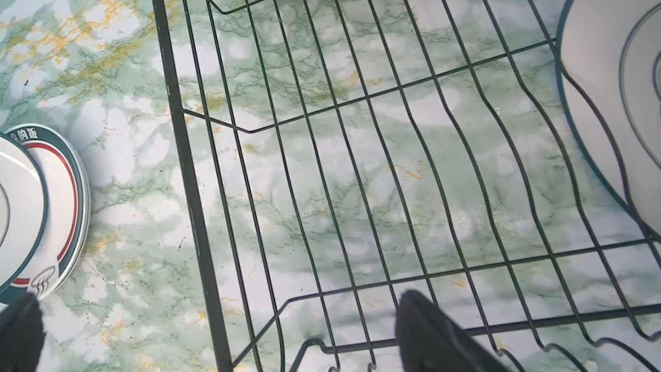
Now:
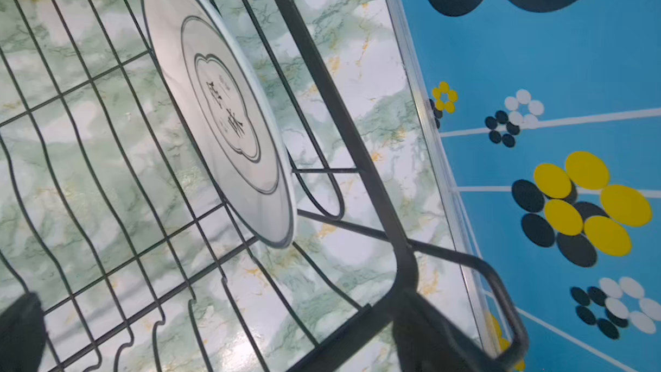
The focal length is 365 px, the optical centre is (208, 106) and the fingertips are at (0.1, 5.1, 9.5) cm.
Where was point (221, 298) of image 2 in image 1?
[612, 361]
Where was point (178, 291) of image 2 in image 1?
[561, 322]
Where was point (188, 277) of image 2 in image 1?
[578, 311]
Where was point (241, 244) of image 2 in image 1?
out of view
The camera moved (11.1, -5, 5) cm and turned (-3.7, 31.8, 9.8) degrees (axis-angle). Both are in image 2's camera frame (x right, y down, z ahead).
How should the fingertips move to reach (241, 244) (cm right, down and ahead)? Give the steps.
Match in image 1: out of view, so can't triangulate
Estimated depth ≈ 31.1 cm
Right of the camera ≈ 2.8 cm
Down from the camera ≈ 11.0 cm
Offset = (right, down, depth) - fingertips = (2.8, 11.0, 31.1) - (0.1, 5.1, 9.5) = (2.7, 5.9, 21.6) cm
Would closing now pinch that exact spot? no
